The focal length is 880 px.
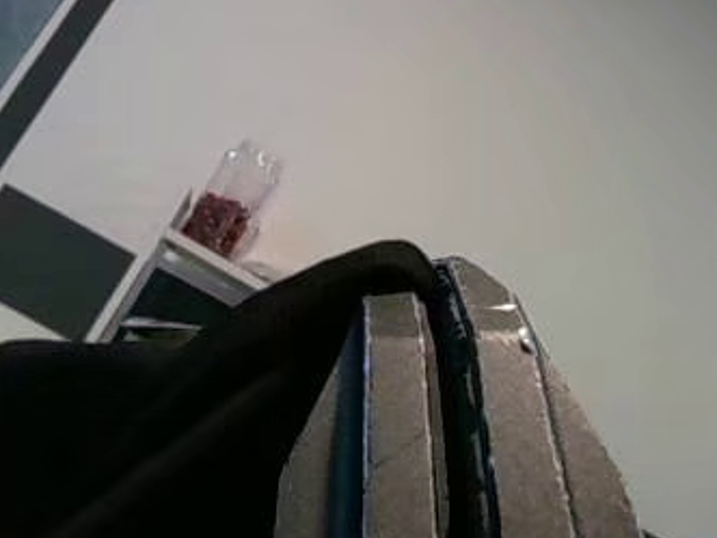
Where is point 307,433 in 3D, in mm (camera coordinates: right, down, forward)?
(-5, 15, 81)

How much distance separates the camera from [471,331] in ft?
0.291

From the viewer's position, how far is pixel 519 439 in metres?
0.077

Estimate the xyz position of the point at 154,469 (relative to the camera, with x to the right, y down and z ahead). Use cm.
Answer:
(-2.7, 2.6, 11.8)

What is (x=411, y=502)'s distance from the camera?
0.070 metres

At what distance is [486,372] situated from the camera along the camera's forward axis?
0.273 feet

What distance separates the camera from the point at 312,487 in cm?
7.5

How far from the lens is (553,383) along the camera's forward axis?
8.3cm

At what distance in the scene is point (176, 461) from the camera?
117mm

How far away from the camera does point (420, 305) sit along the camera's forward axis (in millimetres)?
94

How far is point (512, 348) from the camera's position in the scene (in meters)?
0.086
